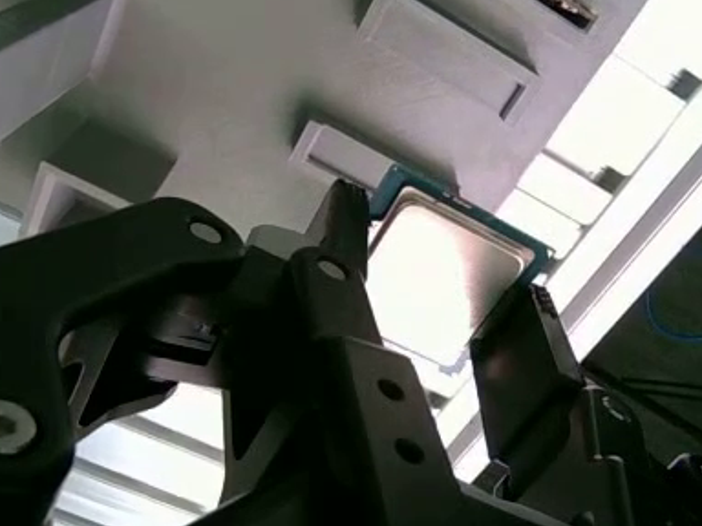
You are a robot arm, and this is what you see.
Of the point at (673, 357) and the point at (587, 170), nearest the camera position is the point at (587, 170).
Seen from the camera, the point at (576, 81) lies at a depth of 0.24 m.
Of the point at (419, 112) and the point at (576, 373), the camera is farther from the point at (419, 112).
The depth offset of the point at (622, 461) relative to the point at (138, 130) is -0.15 m.
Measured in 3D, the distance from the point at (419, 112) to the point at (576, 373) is 0.14 m.
